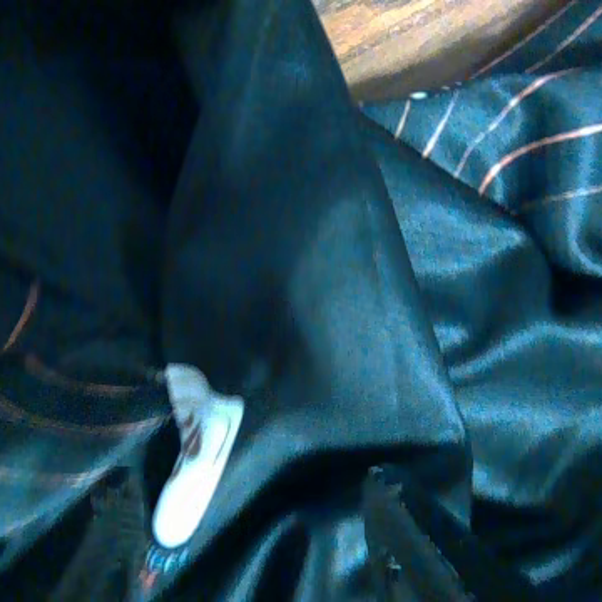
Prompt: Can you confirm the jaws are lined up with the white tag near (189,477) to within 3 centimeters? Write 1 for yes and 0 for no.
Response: 1

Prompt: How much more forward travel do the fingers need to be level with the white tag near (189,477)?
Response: 0.3 inches forward.

